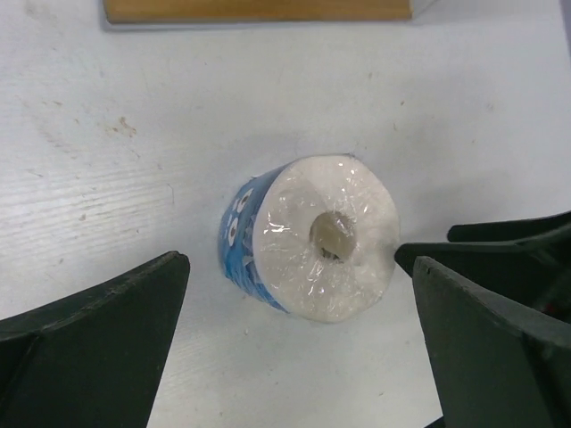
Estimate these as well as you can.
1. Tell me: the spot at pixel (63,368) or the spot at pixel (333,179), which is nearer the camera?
spot at pixel (63,368)
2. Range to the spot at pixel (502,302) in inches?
3.7
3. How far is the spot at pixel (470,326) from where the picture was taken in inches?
3.6
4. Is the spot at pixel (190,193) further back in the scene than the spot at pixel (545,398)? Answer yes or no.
yes
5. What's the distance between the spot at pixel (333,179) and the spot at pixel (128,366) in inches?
6.8
